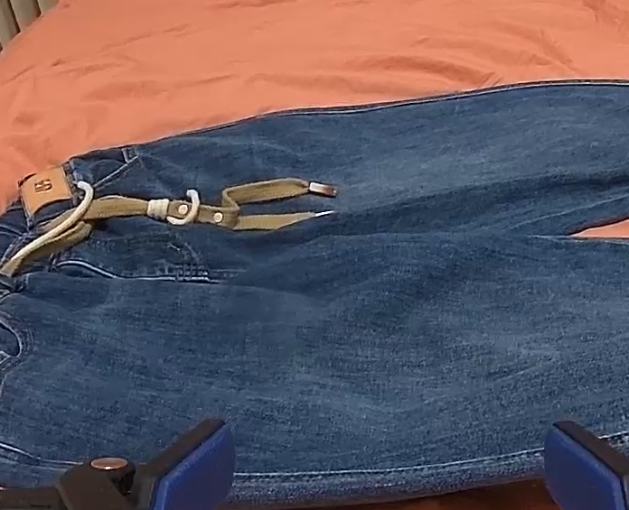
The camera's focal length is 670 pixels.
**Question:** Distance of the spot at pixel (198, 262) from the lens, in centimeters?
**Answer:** 54 cm

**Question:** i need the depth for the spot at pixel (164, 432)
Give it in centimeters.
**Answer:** 38 cm

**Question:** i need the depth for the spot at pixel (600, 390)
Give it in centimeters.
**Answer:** 34 cm

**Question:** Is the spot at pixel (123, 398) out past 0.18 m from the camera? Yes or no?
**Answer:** yes

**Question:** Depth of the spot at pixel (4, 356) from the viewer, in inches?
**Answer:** 17 in

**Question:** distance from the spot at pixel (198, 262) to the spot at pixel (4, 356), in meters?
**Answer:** 0.17 m

